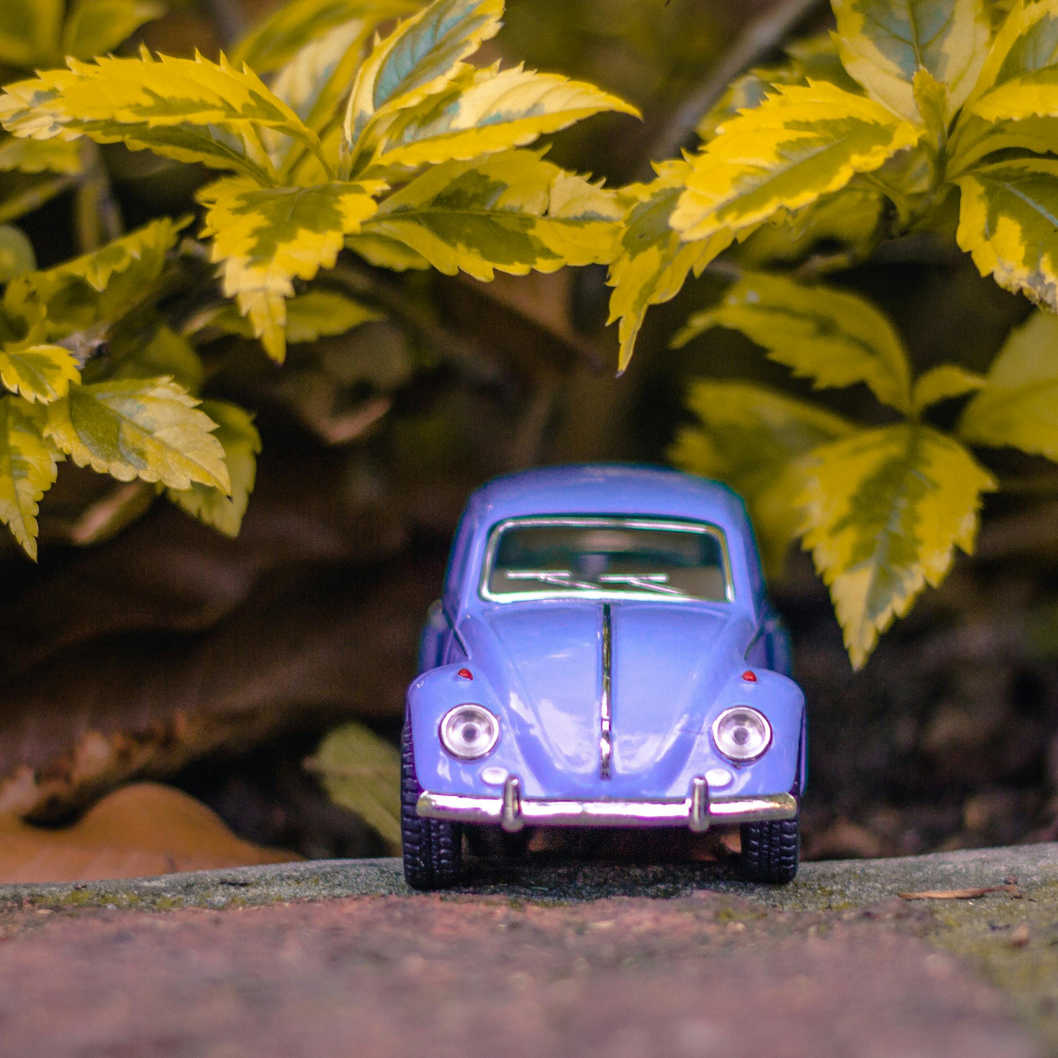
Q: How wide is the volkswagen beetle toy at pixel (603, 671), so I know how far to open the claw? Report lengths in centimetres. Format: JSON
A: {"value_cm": 4.9}
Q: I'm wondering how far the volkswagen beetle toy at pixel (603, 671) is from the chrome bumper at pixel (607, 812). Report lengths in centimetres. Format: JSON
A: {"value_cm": 1.8}
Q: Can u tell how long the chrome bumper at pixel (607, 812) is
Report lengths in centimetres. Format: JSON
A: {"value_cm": 4.7}
